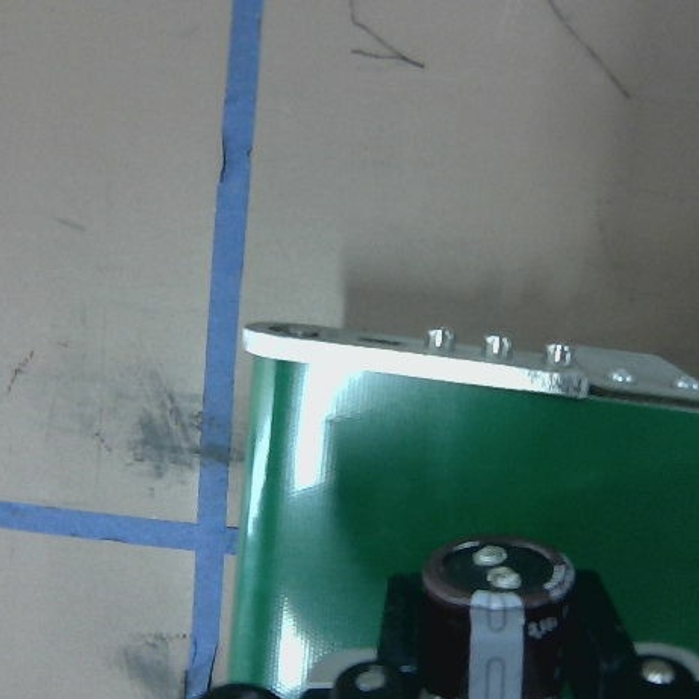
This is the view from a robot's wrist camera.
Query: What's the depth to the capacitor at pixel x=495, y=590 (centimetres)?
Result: 13.2 centimetres
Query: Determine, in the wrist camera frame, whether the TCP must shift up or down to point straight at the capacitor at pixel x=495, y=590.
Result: up
